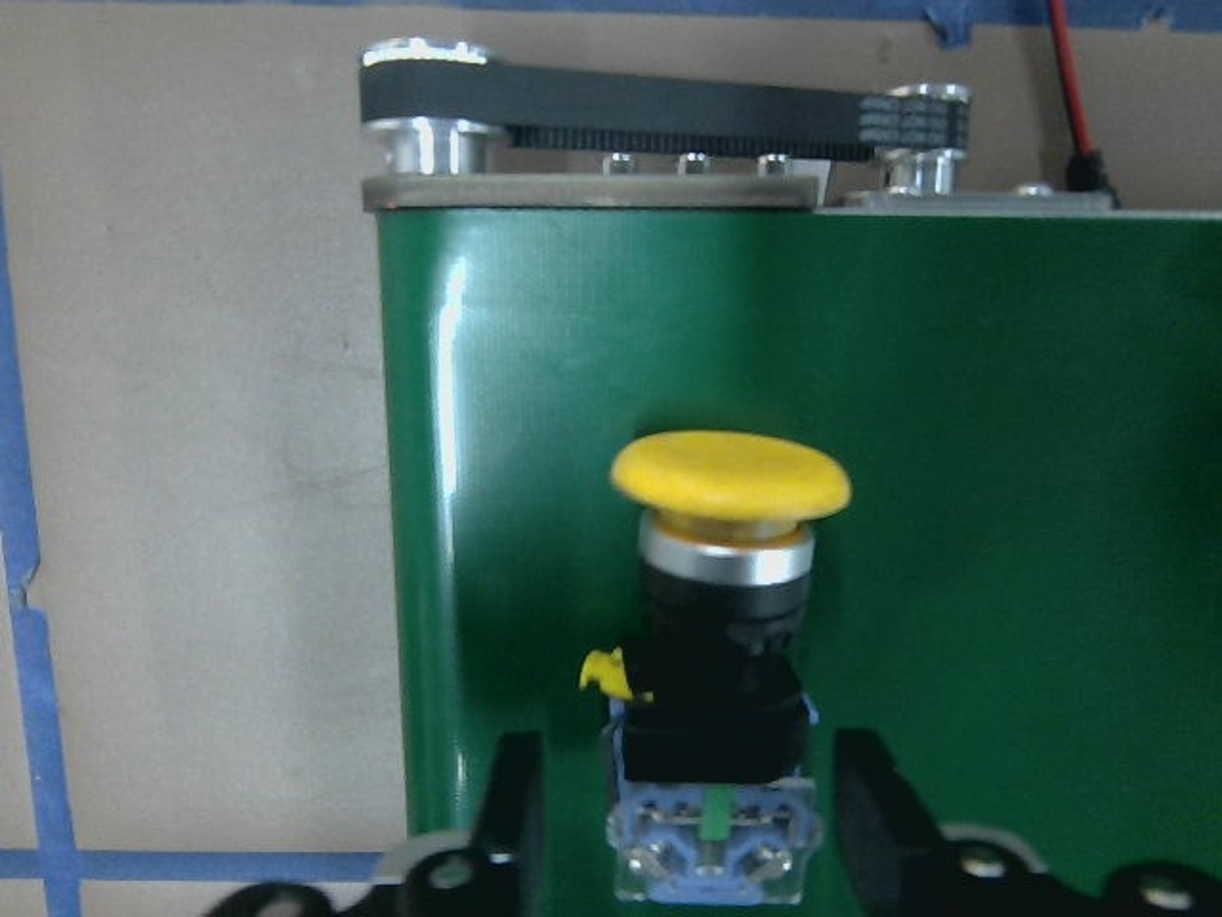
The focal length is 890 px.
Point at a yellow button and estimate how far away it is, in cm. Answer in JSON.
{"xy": [715, 476], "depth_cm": 14.9}
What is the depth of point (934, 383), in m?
0.17
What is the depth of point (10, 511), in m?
0.24
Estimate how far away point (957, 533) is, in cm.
17.1
